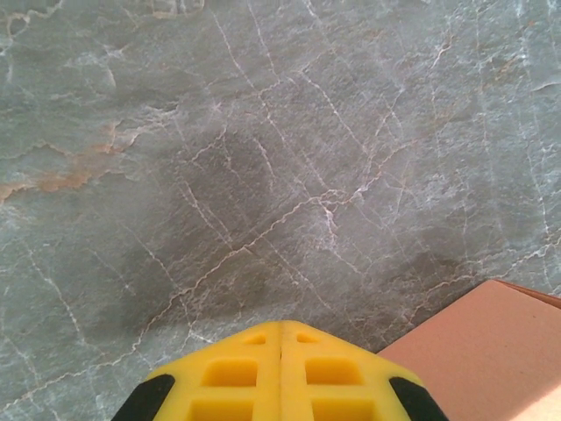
For point (446, 277) versus point (174, 102), the deeper object is point (446, 277).
Along the camera's viewing axis, point (416, 230) is 11 centimetres out.
The z-distance from the camera to point (72, 390) is 10 centimetres.
The distance from the camera to point (261, 74) comes out to 10 centimetres.
Going straight from point (174, 102) to point (72, 390) covers 9 centimetres.
Point (405, 179) appears at a camera distance of 11 centimetres.
